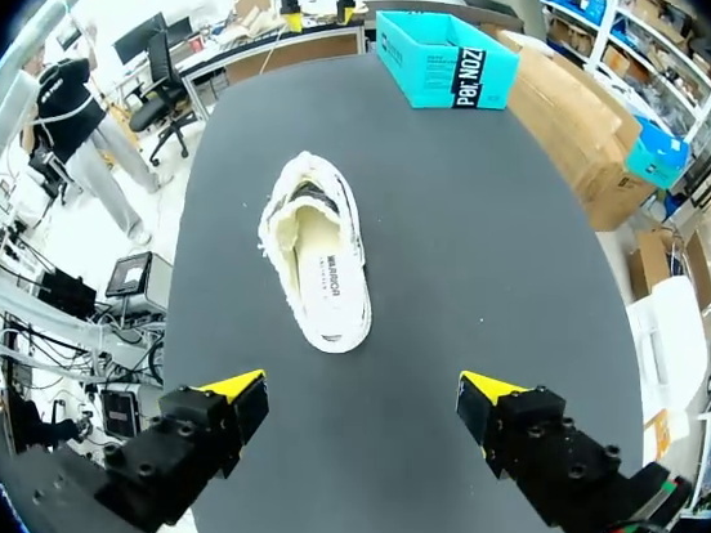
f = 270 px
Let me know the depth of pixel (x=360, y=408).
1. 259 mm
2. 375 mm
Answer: 1
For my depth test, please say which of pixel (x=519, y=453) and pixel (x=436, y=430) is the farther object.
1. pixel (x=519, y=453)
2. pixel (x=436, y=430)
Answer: 2
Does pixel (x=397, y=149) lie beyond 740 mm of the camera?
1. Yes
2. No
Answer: 2
